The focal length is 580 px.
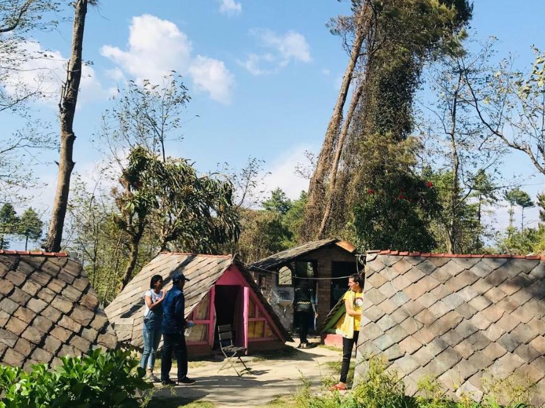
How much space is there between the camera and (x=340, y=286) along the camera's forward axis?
1848cm

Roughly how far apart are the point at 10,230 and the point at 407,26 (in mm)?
17262

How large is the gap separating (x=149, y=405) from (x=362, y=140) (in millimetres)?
15708

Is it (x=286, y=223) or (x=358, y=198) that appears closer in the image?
(x=358, y=198)

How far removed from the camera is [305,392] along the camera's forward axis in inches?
282

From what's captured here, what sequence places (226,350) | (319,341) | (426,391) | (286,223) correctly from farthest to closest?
(286,223) → (319,341) → (226,350) → (426,391)

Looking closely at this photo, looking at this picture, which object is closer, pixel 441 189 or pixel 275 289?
pixel 275 289

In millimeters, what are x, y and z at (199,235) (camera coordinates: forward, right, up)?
(19332, -2426, -1057)

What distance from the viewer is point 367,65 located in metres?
22.9

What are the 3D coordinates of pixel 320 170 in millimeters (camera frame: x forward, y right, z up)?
(22501, 1834, 1271)

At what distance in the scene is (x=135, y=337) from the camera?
463 inches

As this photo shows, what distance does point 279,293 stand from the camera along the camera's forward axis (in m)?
17.2

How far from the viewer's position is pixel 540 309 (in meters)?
7.87

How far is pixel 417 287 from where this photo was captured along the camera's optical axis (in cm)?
799

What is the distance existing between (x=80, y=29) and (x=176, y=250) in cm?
866

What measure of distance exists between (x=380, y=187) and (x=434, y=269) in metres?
12.0

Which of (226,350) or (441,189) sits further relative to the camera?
(441,189)

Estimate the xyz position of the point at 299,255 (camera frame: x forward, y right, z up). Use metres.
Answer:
(16.94, 0.78, -1.49)

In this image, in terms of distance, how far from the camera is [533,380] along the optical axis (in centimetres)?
728

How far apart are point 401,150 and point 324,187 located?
3283 millimetres

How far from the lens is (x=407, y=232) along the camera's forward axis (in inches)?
759

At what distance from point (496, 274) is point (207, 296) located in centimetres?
650

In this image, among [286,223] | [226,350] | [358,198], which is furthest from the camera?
[286,223]
